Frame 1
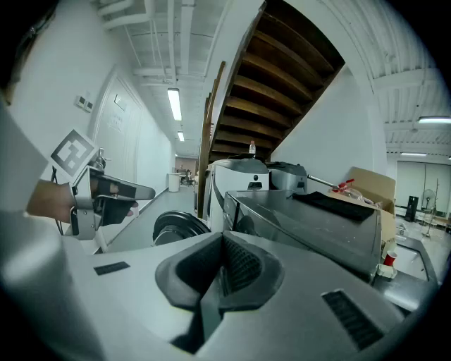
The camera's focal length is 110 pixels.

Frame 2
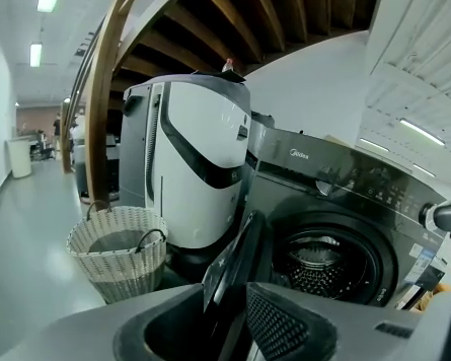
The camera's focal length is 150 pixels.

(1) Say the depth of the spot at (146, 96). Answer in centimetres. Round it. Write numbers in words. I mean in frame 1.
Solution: one hundred fifty-four centimetres
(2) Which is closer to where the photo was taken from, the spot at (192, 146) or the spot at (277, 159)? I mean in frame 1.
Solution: the spot at (277, 159)
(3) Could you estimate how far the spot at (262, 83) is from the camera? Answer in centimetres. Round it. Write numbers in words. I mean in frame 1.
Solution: one hundred centimetres
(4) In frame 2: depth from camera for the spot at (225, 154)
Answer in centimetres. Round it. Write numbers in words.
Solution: seventy centimetres
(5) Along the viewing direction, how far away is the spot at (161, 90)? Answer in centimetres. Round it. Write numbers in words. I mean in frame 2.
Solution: sixty-three centimetres
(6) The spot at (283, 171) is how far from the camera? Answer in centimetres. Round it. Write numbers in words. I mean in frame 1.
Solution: one hundred seventeen centimetres
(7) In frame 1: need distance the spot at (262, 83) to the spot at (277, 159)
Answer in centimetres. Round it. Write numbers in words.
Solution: one hundred thirty-one centimetres
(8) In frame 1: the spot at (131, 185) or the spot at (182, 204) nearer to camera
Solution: the spot at (131, 185)
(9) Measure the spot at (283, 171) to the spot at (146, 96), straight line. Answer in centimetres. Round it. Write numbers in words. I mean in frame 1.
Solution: two hundred eighty centimetres
